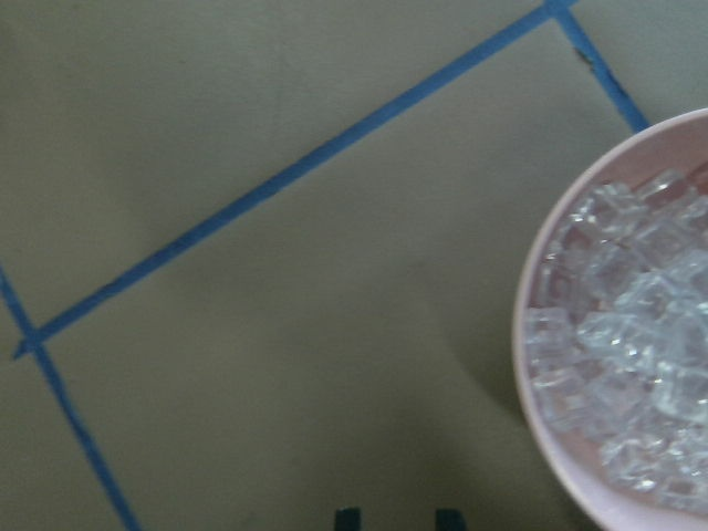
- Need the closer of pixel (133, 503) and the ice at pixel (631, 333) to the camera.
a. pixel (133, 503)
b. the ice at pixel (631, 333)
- b
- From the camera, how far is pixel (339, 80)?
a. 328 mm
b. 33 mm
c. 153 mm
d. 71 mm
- a
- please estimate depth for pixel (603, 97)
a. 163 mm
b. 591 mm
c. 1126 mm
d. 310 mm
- d
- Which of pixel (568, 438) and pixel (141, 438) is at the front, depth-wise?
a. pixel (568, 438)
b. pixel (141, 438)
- a
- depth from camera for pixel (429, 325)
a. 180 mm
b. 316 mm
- b
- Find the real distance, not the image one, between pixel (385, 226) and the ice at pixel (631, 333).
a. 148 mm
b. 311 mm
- a
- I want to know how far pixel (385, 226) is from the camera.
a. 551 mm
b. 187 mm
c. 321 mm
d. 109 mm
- c
